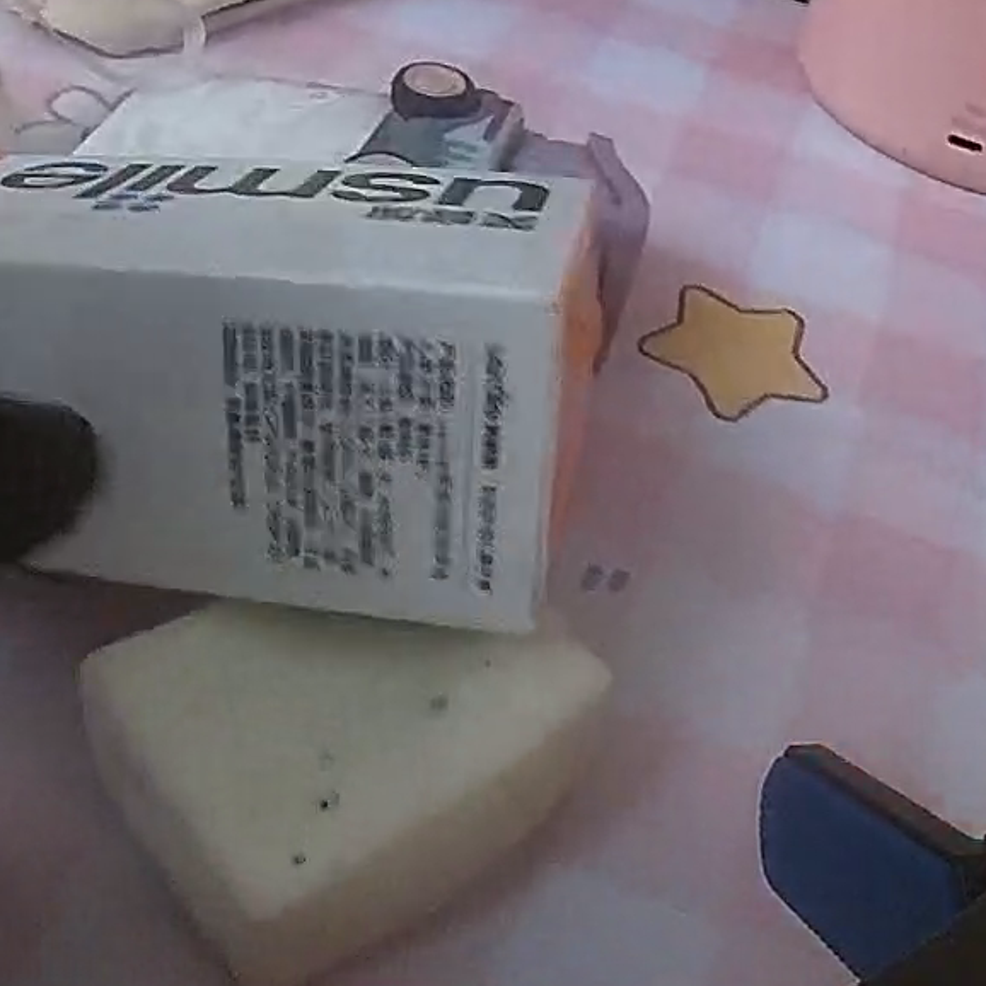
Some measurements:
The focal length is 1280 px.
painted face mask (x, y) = not found
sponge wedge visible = true
